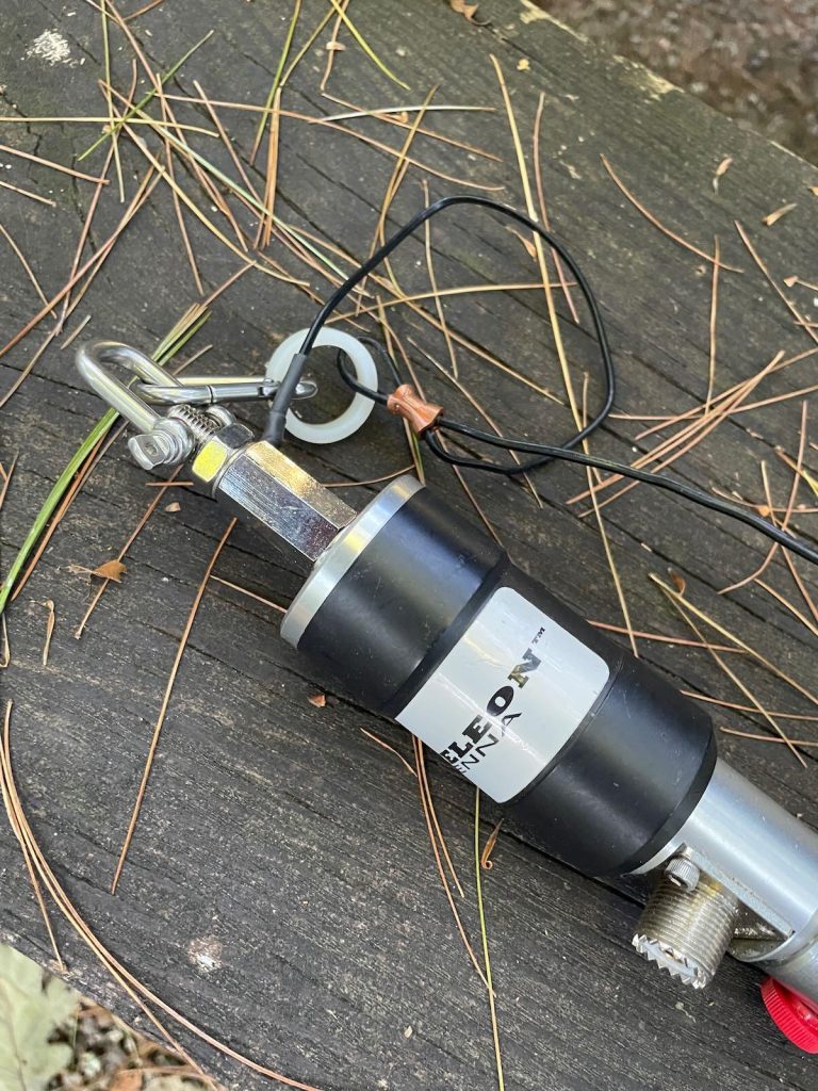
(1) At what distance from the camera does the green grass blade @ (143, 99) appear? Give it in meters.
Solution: roughly 0.233 m
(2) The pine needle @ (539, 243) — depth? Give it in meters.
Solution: roughly 0.234 m
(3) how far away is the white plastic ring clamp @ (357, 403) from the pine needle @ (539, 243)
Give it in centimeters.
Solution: roughly 5.0 cm
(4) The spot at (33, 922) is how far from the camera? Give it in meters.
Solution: roughly 0.206 m
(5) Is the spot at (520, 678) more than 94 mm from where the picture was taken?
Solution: yes
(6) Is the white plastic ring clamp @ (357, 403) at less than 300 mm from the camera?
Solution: yes
